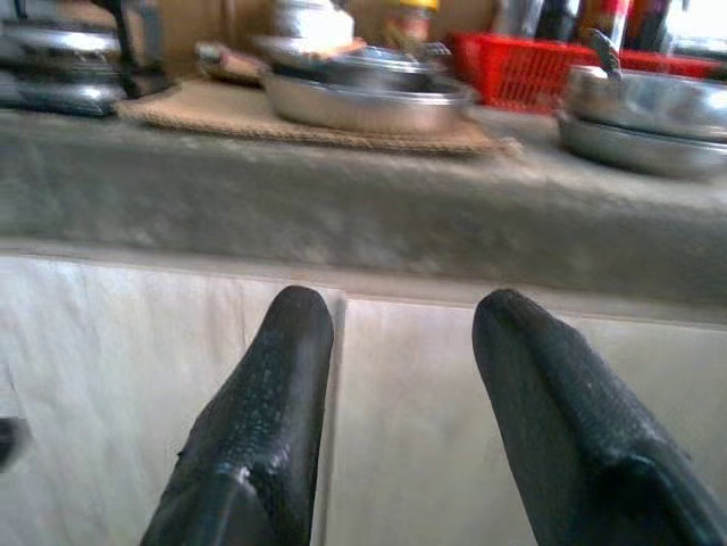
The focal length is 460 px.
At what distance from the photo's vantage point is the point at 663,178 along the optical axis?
36.3 centimetres

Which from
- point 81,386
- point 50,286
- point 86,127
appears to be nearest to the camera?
point 86,127

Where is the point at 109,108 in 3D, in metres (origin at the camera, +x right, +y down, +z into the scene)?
(-0.187, -0.116, 0.337)

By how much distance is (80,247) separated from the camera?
342mm

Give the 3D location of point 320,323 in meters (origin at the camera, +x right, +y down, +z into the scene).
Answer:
(-0.009, 0.011, 0.092)

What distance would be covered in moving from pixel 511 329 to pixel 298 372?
40 mm

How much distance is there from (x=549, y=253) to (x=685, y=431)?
10.00 inches

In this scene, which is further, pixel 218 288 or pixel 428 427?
pixel 428 427

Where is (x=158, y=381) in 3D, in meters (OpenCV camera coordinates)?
(-0.181, 0.099, 0.403)

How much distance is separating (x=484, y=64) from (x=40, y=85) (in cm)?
48.5

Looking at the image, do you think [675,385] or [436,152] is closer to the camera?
[436,152]

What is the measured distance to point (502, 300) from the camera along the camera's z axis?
95 millimetres

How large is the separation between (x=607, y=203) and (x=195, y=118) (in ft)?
0.971

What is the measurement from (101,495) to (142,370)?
0.612ft

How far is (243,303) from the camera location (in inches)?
14.37

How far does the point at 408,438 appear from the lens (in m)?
0.433

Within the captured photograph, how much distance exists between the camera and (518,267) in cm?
34.9

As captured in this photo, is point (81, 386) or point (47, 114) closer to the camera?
point (47, 114)

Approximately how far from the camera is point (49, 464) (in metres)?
0.456

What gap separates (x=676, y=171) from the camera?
369mm

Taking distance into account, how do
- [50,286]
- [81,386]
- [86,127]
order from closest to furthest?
[86,127] < [50,286] < [81,386]

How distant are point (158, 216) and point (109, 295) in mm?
85

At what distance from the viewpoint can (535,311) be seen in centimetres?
8.7
